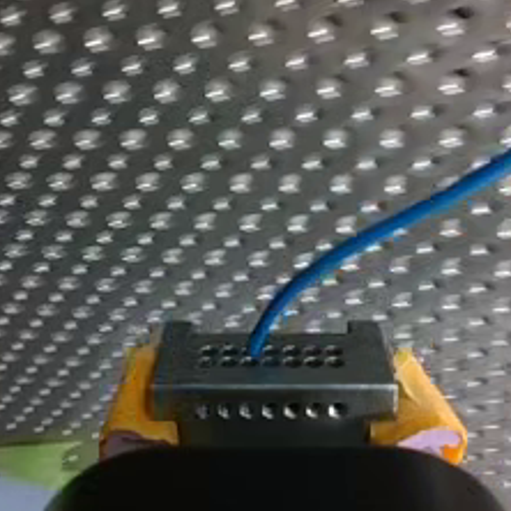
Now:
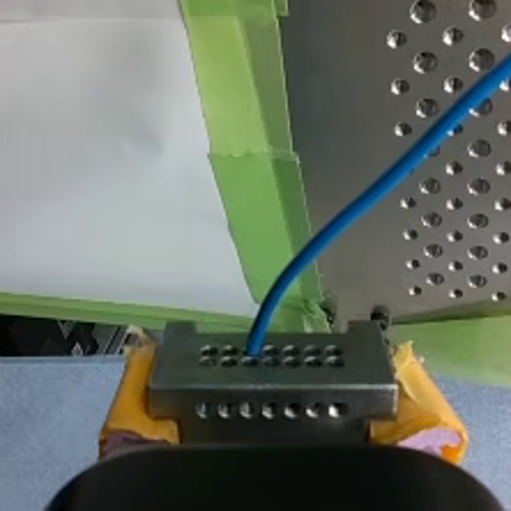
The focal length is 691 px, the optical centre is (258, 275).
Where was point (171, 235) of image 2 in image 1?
out of view
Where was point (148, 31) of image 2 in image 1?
out of view
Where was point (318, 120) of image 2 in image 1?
out of view
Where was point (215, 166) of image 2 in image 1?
out of view
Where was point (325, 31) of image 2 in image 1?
out of view
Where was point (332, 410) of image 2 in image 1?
moved
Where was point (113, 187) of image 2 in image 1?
out of view
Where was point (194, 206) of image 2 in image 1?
out of view
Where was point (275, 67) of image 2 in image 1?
out of view
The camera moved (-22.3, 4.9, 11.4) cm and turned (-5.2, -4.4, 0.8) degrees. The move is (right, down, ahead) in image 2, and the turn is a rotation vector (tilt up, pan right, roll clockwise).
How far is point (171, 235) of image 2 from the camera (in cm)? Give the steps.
Match in image 1: out of view, so can't triangulate
Depth ~ 37.9 cm
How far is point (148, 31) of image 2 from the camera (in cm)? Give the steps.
Match in image 1: out of view, so can't triangulate
Depth ~ 28.6 cm
